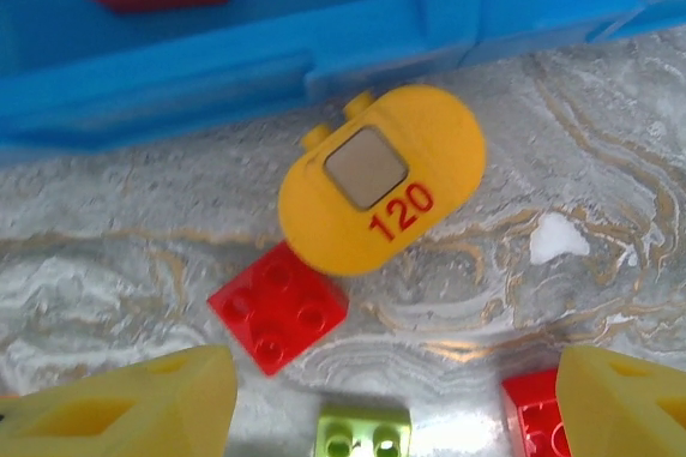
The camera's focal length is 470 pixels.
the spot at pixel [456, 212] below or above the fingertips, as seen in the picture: above
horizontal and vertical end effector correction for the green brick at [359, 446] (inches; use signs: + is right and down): (-0.5, 2.8)
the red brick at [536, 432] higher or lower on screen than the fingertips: lower
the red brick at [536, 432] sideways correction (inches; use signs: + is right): 1.7
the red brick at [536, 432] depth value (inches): 5.7
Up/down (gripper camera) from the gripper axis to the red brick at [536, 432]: down
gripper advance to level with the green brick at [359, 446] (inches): 1.4
